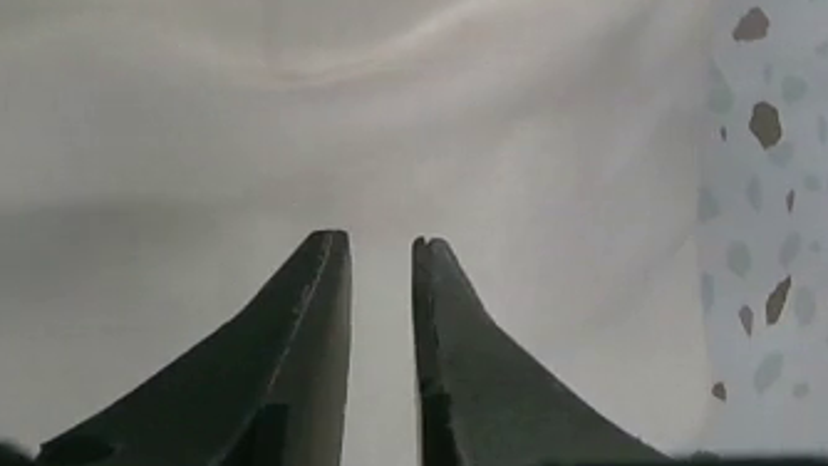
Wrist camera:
Q1. Estimate how far the cloth near (244, 112) sits to the left or right of the gripper tips. Report lengths in millimetres. Tell me briefly.
A1. 33 mm left.

Q2. Measured only along the gripper's pointing direction, how far away from the fingertips is the cloth near (244, 112)? Report lengths in millimetres. Tell me briefly.
A2. Around 60 mm forward.

